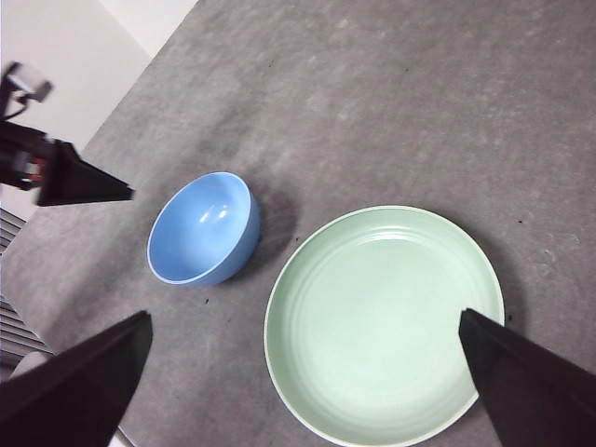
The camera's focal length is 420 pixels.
Of the two, the spot at pixel [63, 239] and the spot at pixel [518, 155], the one nearest the camera is the spot at pixel [518, 155].
In camera coordinates, the spot at pixel [402, 216] has a depth of 37.9 cm.
For the spot at pixel [500, 44] versus the spot at pixel [336, 292], the deeper object is the spot at pixel [500, 44].
The spot at pixel [576, 347] appears at a camera distance of 28.7 cm.
Seen from the camera, the spot at pixel [320, 16] lies at a depth of 64.3 cm.
The distance separating the spot at pixel [63, 239] and the spot at pixel [500, 44] is roughly 66.0 cm.
